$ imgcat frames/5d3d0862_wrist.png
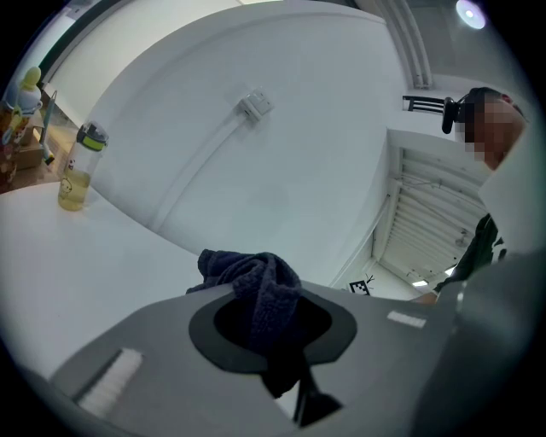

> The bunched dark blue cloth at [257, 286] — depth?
Depth: 3.1 inches.
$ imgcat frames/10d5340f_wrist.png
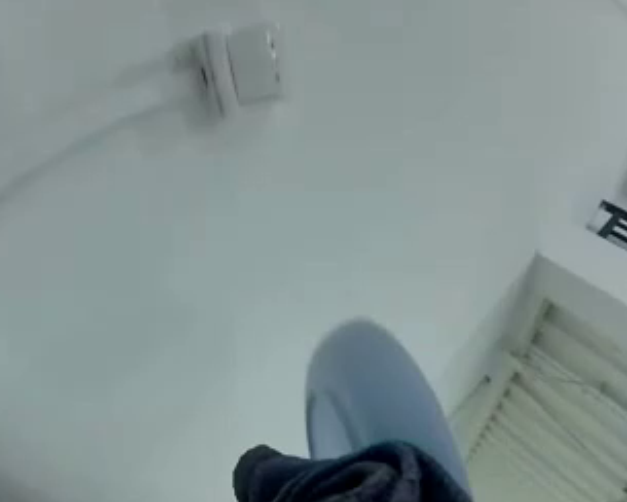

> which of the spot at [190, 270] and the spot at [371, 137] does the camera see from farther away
The more distant is the spot at [371, 137].
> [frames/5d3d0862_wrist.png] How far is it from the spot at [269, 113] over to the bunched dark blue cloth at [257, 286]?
They're about 19.9 inches apart.
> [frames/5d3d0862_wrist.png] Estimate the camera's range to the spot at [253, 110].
Close to 12.9 inches.
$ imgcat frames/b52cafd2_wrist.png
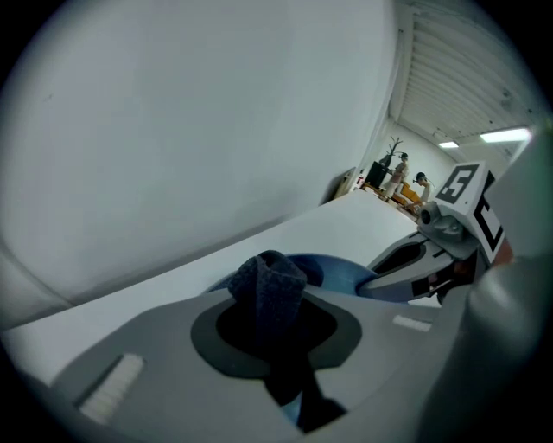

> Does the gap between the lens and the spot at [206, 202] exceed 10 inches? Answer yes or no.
No
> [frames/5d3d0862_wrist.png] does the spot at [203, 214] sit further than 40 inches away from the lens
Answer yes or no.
No
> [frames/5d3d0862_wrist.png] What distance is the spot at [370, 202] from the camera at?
That's 46.1 inches.
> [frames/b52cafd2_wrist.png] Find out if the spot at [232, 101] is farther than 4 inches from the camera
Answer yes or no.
Yes
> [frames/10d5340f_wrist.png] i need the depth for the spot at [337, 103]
The depth is 17.1 inches.
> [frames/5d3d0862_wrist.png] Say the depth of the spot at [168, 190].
The depth is 12.7 inches.
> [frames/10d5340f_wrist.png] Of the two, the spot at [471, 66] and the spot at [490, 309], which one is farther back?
Probably the spot at [490, 309].
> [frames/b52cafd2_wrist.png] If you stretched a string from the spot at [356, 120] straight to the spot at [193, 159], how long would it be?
About 31.1 inches, straight-line.
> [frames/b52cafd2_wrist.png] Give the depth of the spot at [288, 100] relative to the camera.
8.1 inches, roughly.
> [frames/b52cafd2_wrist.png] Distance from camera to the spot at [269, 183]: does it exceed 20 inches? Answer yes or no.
No
